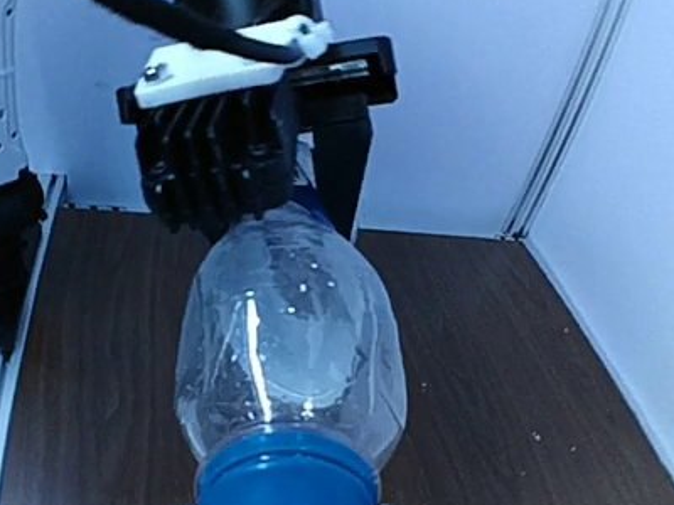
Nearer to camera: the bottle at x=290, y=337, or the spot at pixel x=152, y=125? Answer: the bottle at x=290, y=337
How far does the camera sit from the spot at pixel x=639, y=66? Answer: 70.0 centimetres
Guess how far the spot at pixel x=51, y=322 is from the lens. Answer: 52.5 centimetres
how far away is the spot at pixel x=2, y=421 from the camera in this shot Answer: 42.2 centimetres
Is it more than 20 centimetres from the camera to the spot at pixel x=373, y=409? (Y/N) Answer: N
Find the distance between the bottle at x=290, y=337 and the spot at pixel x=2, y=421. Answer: 43.9 centimetres
